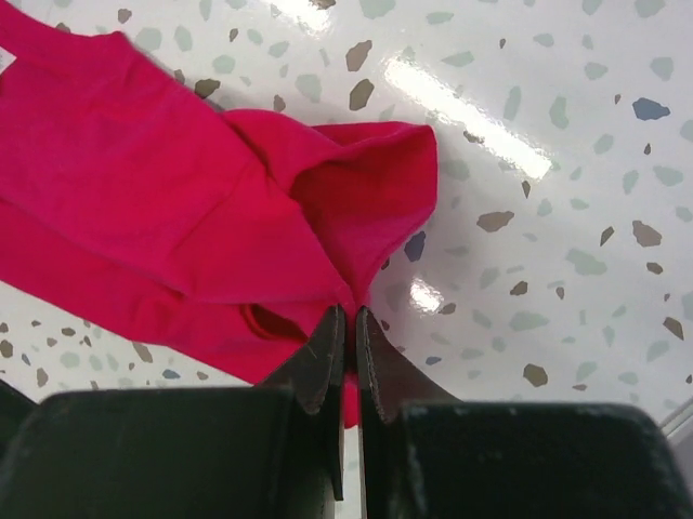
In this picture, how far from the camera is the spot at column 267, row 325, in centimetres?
About 27.8cm
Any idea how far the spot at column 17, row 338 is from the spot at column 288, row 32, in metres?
About 0.353m
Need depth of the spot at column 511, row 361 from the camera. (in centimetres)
About 29.5cm
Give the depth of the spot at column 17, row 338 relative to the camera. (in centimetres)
About 37.6cm
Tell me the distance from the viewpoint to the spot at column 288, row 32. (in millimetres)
About 264mm
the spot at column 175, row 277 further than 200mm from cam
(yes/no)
Yes
